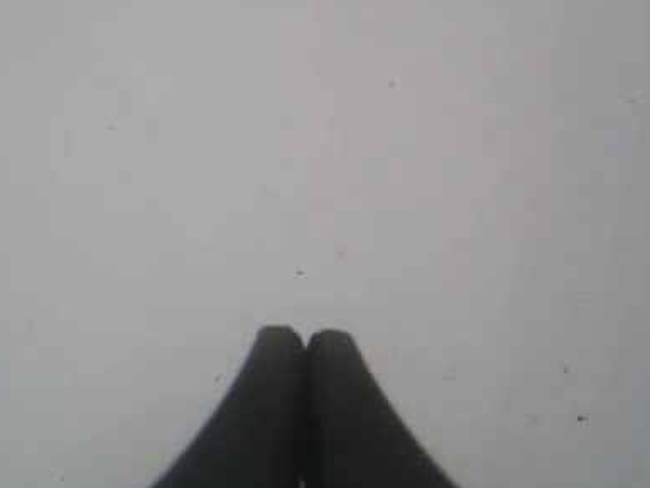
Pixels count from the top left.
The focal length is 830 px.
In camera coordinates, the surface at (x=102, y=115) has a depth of 34.0 cm.
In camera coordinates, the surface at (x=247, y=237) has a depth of 33.8 cm.
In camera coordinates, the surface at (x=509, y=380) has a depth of 34.2 cm.
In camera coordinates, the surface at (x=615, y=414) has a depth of 34.6 cm.
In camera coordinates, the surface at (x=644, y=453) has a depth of 34.4 cm.
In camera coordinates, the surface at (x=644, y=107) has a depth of 38.2 cm.
